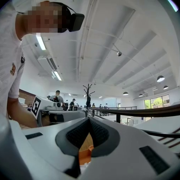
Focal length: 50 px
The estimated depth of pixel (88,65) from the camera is 3.93 m.
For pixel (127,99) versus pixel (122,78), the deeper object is pixel (127,99).
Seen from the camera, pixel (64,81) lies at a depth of 5.70 m.
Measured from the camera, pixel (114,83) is 6.57 m away.
